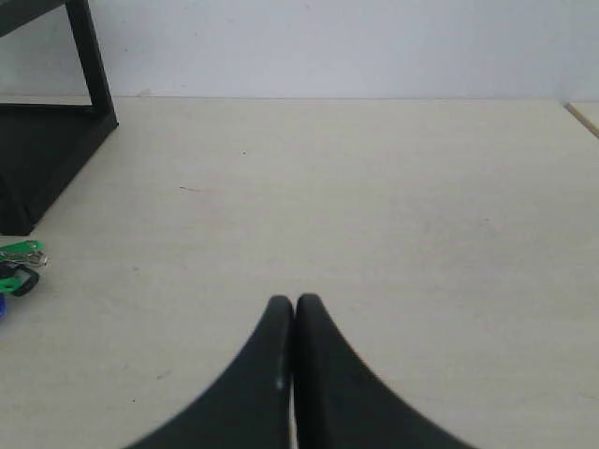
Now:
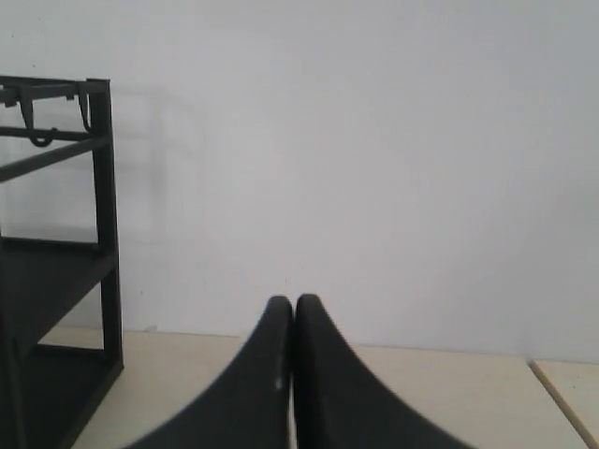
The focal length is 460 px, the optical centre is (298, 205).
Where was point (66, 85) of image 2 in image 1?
out of view
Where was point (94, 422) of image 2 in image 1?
[90, 168]
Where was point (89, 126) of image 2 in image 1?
out of view
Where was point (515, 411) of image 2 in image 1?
[548, 144]
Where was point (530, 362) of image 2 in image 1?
[565, 104]
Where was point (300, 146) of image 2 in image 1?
out of view
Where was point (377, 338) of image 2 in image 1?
[395, 91]
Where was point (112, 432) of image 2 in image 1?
[110, 175]
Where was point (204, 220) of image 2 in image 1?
out of view
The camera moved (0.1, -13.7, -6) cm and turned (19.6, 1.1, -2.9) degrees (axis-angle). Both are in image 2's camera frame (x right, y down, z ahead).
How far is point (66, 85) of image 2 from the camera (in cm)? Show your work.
In image 1: out of view, so can't triangulate
Depth by eye ≈ 46.9 cm
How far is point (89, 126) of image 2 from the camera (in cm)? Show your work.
In image 1: out of view, so can't triangulate
Depth by eye ≈ 52.8 cm
